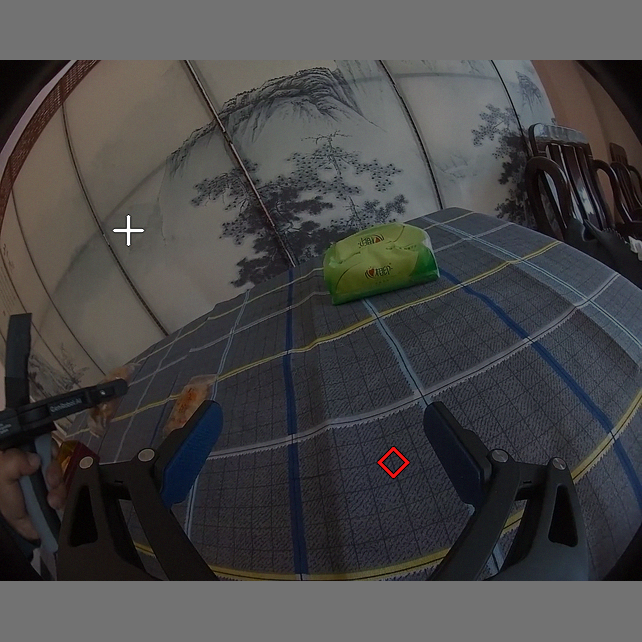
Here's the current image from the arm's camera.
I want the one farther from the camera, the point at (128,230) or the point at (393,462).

point at (128,230)

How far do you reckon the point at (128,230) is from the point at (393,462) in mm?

830

